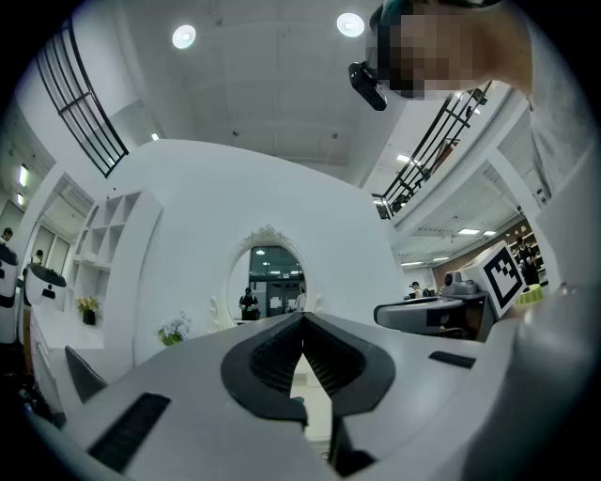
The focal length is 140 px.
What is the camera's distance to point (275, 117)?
10.889 feet

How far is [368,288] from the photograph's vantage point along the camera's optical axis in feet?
2.649

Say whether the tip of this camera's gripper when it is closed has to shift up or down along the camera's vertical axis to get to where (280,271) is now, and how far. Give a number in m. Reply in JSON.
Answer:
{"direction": "down", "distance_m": 0.123}

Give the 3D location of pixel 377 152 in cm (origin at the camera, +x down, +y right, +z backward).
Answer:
(-268.8, 229.5, -348.5)

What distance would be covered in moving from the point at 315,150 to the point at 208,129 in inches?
140.94

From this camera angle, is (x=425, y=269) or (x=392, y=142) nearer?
(x=392, y=142)

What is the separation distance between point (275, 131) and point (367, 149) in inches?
115.80

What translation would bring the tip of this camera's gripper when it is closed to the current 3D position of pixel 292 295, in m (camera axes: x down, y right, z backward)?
(0.249, -0.056, -0.666)

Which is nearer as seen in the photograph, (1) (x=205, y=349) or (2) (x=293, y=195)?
(1) (x=205, y=349)

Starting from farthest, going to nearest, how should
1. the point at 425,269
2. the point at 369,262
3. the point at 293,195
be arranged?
the point at 425,269, the point at 293,195, the point at 369,262

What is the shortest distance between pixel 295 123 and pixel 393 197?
362.5cm

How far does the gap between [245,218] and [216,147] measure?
1240mm

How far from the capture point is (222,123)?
124.00 inches

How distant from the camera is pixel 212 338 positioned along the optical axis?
6.1cm

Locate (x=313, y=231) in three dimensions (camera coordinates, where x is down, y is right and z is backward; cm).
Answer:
(-7.4, 8.3, -94.5)

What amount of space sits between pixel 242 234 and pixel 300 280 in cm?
47.2

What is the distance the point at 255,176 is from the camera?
114.1cm

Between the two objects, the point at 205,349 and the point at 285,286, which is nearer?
the point at 205,349

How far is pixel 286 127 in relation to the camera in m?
3.620

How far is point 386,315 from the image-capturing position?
0.153 m

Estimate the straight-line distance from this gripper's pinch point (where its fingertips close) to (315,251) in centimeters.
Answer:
77.4

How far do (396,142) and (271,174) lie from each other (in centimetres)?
434.7

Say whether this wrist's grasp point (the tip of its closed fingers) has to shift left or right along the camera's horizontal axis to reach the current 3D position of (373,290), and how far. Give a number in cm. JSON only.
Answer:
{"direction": "right", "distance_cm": 44.7}

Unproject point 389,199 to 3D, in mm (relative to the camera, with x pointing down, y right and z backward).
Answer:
(-1164, 2386, -3368)

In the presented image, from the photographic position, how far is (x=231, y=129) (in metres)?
3.377

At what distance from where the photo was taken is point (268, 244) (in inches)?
33.86

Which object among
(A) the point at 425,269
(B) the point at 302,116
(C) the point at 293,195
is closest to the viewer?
(C) the point at 293,195
